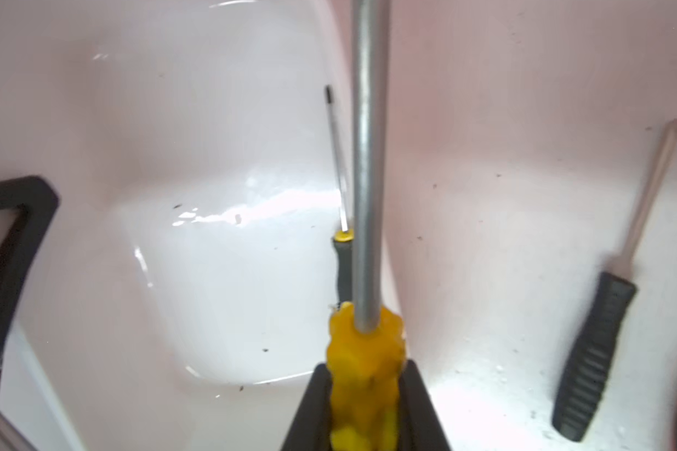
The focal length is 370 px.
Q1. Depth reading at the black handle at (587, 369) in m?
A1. 0.167m

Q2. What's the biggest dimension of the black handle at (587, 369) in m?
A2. 0.073m

